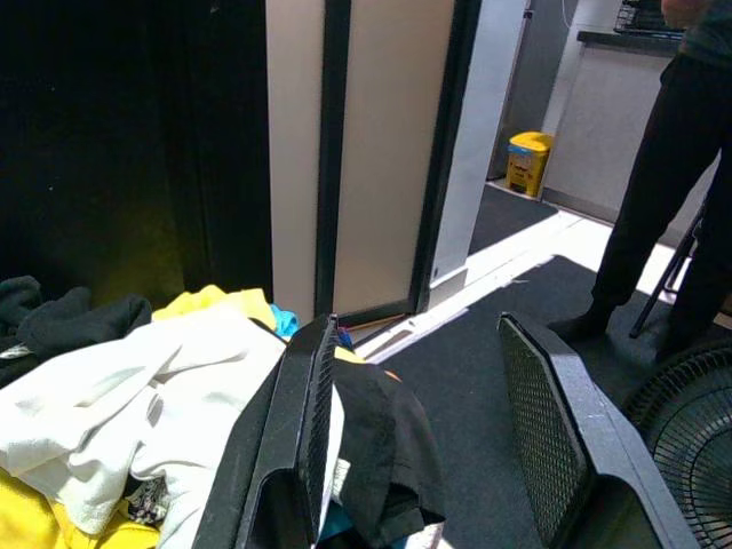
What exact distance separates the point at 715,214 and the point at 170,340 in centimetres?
118.5

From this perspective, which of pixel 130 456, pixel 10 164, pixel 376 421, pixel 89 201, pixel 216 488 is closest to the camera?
pixel 216 488

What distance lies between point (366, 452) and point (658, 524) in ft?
0.82

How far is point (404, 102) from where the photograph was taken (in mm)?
1033

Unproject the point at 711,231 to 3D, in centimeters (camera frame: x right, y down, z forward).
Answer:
(78.8, -7.8, 105.7)

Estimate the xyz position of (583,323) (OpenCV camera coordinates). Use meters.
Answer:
(0.613, 0.162, 1.311)

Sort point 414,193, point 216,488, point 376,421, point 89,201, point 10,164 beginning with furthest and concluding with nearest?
point 414,193
point 89,201
point 10,164
point 376,421
point 216,488

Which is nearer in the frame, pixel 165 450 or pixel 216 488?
pixel 216 488

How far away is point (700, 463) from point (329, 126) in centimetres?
81.2

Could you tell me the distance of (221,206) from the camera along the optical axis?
1.719 ft

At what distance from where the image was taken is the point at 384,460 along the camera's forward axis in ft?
0.98

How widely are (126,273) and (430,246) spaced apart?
2.956ft

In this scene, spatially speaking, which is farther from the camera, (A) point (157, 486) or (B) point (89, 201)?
(B) point (89, 201)

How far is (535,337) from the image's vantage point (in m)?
0.10

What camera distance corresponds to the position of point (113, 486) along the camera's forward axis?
0.27 meters

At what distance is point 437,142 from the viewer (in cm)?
112.8

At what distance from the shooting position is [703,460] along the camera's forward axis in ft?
1.61

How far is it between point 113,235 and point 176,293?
10.1 cm

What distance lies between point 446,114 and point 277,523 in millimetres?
1112

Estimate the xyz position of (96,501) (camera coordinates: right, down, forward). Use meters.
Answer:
(-0.158, 0.138, 0.268)

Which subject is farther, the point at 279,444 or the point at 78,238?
the point at 78,238

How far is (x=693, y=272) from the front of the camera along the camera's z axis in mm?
1124

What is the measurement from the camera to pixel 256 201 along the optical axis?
0.56 meters
